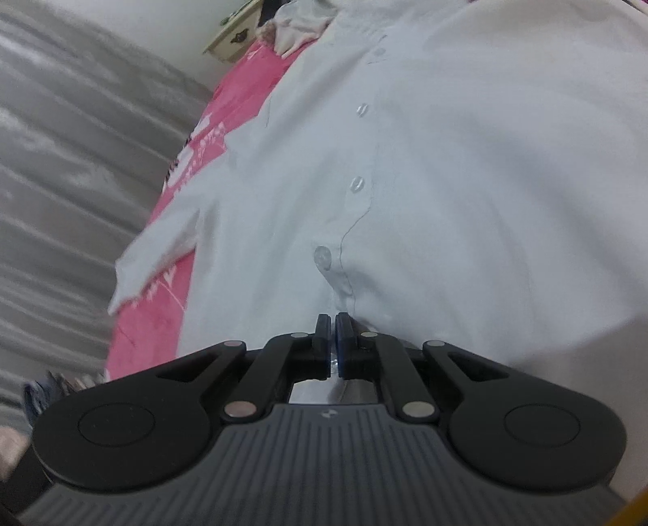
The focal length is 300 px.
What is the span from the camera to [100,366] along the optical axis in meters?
1.10

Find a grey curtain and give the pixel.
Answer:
[60,161]

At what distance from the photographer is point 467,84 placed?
15.9 cm

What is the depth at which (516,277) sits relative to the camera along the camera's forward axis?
10.9cm

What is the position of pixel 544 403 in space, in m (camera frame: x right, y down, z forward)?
(0.050, 0.036, 0.050)

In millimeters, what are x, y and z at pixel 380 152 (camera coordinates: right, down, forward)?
(35, -65, 196)

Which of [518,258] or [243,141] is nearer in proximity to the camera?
[518,258]

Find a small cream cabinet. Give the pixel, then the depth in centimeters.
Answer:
[234,41], 116.3 centimeters

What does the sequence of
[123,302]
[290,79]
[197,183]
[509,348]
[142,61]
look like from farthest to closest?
[142,61]
[123,302]
[197,183]
[290,79]
[509,348]

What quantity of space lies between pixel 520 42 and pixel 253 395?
0.25 metres

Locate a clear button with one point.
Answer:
[322,256]

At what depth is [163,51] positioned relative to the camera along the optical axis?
3.855 feet

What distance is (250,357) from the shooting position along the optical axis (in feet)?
0.27

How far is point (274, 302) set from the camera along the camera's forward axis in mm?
215

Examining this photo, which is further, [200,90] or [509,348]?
[200,90]

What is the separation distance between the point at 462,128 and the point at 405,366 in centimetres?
14.0

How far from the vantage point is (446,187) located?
15.1 cm

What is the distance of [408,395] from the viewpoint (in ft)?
0.20

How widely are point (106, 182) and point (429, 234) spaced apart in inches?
58.14

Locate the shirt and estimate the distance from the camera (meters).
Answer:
(485, 182), 0.134 meters

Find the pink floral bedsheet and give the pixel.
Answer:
[149,315]

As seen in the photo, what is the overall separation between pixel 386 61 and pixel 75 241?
145.5cm
